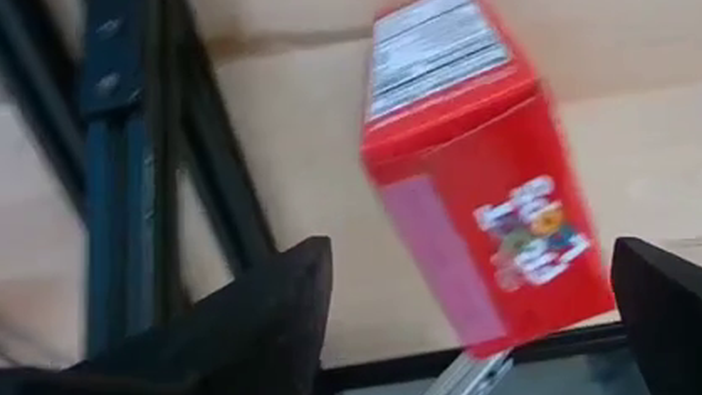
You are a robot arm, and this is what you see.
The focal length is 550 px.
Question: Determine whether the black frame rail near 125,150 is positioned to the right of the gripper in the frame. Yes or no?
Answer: No

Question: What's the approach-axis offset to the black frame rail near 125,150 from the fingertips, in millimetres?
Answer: Still 66 mm.

